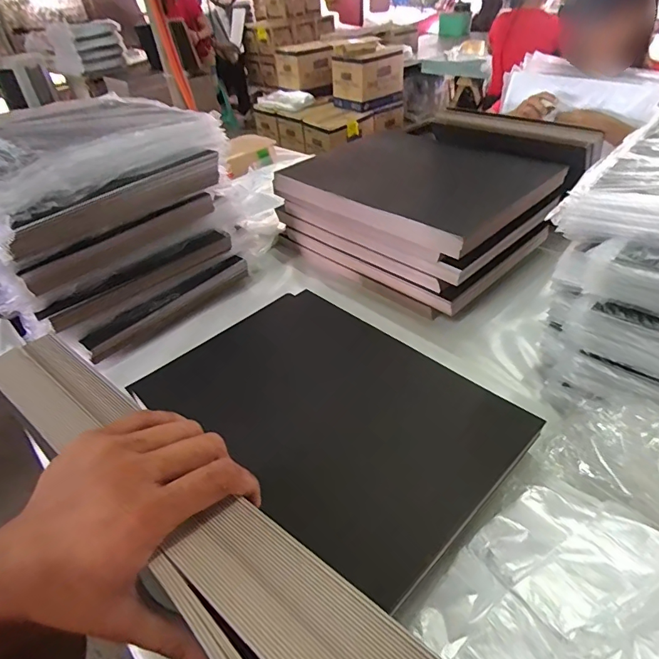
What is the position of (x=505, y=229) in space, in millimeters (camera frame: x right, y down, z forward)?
(341, -193, 854)

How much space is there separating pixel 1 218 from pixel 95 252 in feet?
0.521

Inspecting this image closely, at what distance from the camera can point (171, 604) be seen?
204 millimetres

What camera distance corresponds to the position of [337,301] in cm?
103.0

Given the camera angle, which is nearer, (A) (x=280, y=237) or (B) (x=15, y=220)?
(B) (x=15, y=220)

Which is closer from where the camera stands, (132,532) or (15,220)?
(132,532)

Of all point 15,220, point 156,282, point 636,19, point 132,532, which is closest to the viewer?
point 132,532

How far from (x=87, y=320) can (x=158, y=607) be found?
2.593 feet

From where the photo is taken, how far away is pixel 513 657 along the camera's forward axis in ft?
1.495

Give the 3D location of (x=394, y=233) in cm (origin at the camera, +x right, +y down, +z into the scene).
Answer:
(12.6, -18.5, 84.9)

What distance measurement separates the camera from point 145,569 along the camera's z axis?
0.204 m

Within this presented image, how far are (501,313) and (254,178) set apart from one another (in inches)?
42.06

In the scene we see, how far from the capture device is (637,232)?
1.883 ft

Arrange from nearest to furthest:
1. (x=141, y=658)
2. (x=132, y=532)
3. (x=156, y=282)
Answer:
(x=132, y=532) → (x=141, y=658) → (x=156, y=282)

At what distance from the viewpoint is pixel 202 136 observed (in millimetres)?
924

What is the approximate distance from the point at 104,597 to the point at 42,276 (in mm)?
736

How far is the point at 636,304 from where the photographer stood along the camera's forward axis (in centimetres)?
55.0

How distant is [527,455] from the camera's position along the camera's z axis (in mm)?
602

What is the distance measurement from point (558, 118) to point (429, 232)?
2.231 feet

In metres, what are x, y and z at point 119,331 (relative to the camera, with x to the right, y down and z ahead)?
(-0.416, 0.003, 0.874)

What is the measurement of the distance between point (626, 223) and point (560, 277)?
111 mm

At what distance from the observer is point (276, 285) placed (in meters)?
1.074

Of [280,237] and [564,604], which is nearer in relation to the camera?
[564,604]
